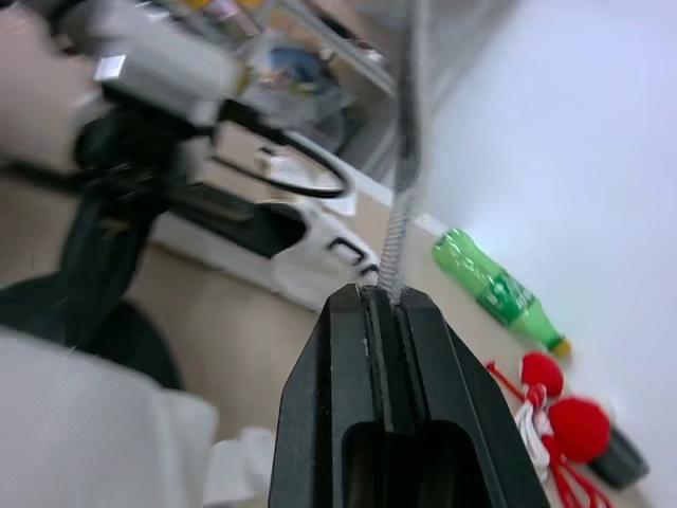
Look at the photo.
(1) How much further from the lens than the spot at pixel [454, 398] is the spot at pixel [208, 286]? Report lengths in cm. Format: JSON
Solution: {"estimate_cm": 21.6}
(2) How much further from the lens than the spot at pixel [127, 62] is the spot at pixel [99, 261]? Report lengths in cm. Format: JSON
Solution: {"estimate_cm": 3.0}
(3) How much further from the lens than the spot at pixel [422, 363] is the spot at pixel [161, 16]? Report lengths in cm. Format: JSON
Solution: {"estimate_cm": 9.2}
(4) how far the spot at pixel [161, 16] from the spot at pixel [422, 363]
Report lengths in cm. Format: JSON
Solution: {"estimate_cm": 16.4}
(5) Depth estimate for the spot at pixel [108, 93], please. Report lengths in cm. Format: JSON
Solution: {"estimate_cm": 16.1}
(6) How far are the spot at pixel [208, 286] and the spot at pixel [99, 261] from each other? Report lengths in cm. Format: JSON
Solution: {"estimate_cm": 10.1}
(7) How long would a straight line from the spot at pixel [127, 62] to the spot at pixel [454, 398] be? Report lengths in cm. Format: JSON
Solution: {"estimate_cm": 15.8}
